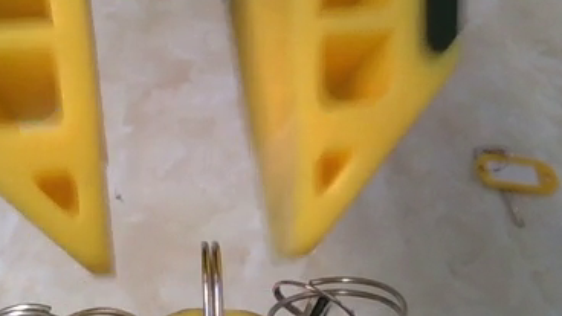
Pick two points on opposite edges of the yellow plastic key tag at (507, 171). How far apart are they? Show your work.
Actual span: about 4.8 cm
Edges: (477, 167), (558, 180)
Span in pixels = sqrt((558 - 477)^2 + (180 - 167)^2) = 82 px
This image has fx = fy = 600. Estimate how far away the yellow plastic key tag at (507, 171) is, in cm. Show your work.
Depth = focal length * actual span / span in pixels = 600 * 4.8 / 82 = 35.1 cm
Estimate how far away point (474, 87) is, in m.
0.387
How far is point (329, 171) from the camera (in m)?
0.087
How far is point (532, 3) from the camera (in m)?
0.443
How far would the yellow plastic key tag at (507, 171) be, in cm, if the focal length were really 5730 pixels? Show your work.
Depth = focal length * actual span / span in pixels = 5730 * 4.8 / 82 = 335.4 cm
